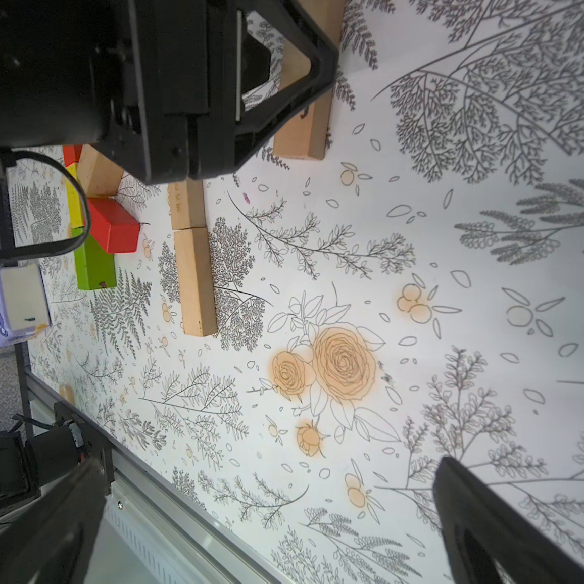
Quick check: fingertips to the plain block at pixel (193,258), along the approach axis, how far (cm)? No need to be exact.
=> Approx. 17 cm
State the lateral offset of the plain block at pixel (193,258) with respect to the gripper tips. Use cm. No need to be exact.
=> 5 cm to the left
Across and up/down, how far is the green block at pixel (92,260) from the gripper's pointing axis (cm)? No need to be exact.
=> 18 cm to the left, then 5 cm down
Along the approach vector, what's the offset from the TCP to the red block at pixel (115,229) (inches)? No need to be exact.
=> Approx. 9 in
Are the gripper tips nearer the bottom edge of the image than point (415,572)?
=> No
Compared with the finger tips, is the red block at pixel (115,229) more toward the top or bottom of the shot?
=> Top
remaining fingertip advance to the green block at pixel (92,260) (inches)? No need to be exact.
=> Approx. 10 in
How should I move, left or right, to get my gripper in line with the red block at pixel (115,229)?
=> Left
